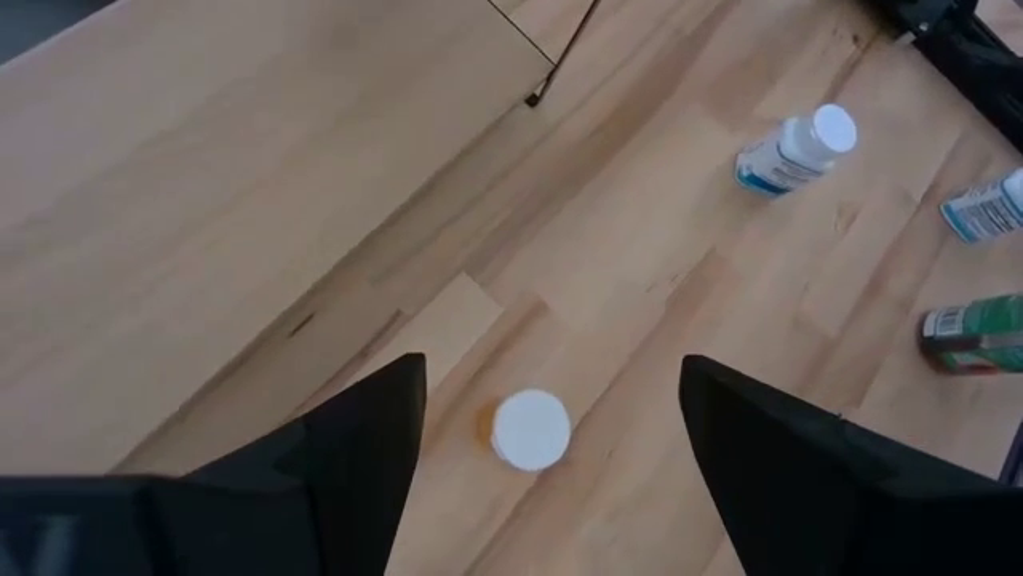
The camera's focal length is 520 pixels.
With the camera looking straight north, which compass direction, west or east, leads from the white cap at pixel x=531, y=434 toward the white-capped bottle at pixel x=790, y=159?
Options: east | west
east

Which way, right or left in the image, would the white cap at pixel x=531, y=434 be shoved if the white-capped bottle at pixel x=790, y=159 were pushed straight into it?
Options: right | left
left

